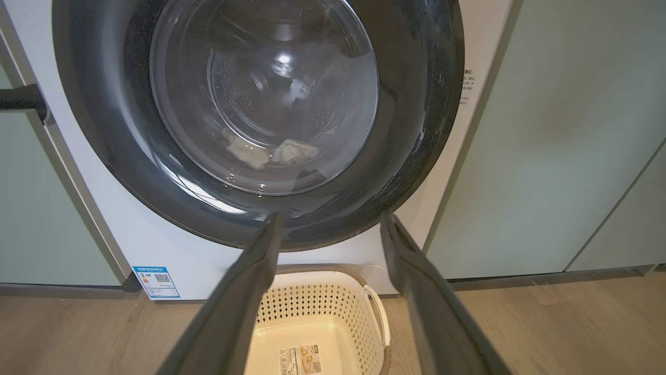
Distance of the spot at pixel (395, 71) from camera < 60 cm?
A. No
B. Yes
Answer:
B
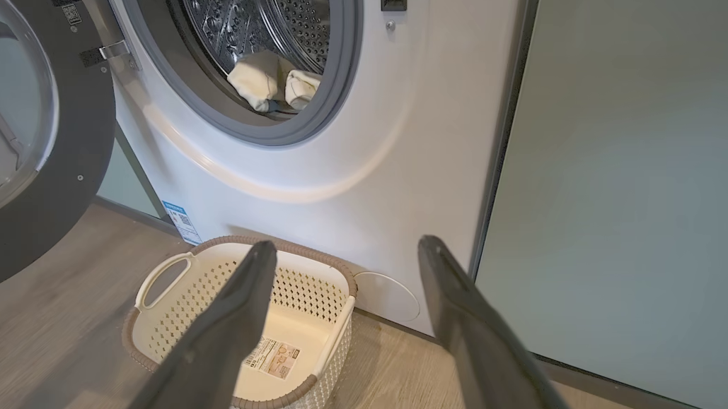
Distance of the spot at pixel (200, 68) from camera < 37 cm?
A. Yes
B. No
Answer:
B
